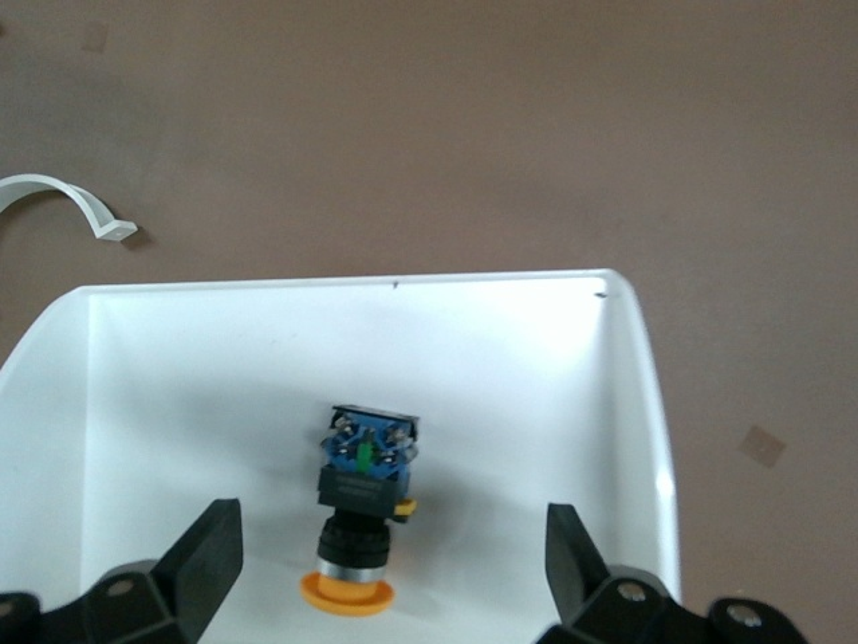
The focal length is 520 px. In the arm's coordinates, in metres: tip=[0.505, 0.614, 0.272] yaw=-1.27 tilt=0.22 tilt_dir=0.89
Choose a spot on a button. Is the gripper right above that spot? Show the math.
Button: pixel (359, 507)
Going straight down, the gripper lands at: (426, 467)
Offset right in the image ~ -0.022 m
Offset up in the image ~ -0.010 m
Image right, in the arm's axes = (cos(yaw), sin(yaw)) = (cos(-1.27), sin(-1.27)) = (0.296, -0.955)
Image up, in the arm's axes = (-sin(yaw), cos(yaw)) = (0.955, 0.296)
Move = offset right * image right + offset up * image up = -0.022 * (0.296, -0.955) + (-0.010) * (0.955, 0.296) = (-0.016, 0.018) m
New position = tip + move = (0.505, 0.614) + (-0.016, 0.018) = (0.489, 0.632) m
Length of the move = sqrt((-0.016)**2 + 0.018**2) = 0.024 m
Lined up (within 0.02 m)? 0.024 >= 0.02, so no
